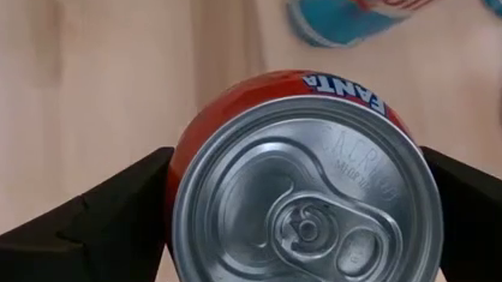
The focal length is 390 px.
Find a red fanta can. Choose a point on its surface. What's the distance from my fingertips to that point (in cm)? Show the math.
Where the fingertips would meet: pixel (298, 160), depth ≈ 10.9 cm
Red fanta can: pixel (308, 201), depth ≈ 8.1 cm
Forward = object depth - fingertip depth = 8.1 - 10.9 = -2.8 cm
Right of the fingertips ≈ -0.1 cm
Down from the fingertips ≈ 0.4 cm
Distance = √(forward² + right² + down²) = √((-2.8)² + (-0.1)² + 0.4²) = 2.8 cm
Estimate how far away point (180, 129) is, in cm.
34.1
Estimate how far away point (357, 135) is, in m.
0.08
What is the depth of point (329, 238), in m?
0.08
